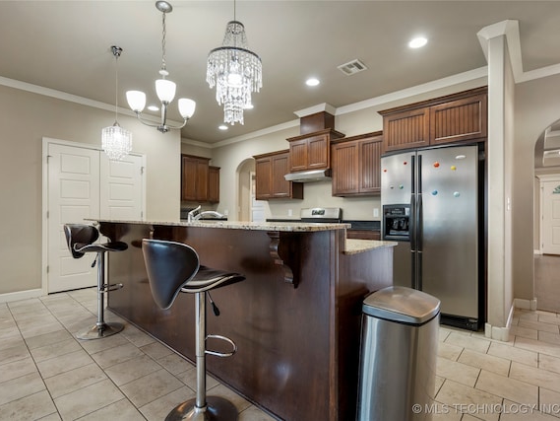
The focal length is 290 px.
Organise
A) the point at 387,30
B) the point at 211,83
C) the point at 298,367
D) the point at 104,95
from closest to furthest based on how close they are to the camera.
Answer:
1. the point at 298,367
2. the point at 211,83
3. the point at 387,30
4. the point at 104,95

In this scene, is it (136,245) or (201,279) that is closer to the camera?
(201,279)

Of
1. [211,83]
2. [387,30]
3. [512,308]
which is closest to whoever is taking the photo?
[211,83]

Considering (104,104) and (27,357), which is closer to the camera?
(27,357)

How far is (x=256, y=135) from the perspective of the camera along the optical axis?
6.13m

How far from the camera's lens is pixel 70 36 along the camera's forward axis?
2.85 meters

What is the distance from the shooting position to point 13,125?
3815mm

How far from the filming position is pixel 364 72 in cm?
355

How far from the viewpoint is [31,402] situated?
5.73ft

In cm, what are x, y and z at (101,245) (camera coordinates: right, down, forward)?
(-164, 33, 265)

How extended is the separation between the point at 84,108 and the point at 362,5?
4.24m

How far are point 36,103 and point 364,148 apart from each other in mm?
4659

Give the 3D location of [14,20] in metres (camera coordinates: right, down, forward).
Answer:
(-2.42, -1.73, 2.61)

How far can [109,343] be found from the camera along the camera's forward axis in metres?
2.55

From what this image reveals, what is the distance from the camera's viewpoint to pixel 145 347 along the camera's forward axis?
2480 millimetres

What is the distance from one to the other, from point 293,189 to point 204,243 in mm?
3225

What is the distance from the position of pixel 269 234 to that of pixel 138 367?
1.64m

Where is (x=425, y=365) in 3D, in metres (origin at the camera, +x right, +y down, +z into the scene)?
(0.69, 0.74, 1.38)

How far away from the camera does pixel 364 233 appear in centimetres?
385

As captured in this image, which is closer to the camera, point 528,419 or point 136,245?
point 528,419

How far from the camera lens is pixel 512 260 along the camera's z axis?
133 inches

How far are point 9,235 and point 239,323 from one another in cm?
382

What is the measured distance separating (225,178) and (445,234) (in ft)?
16.2
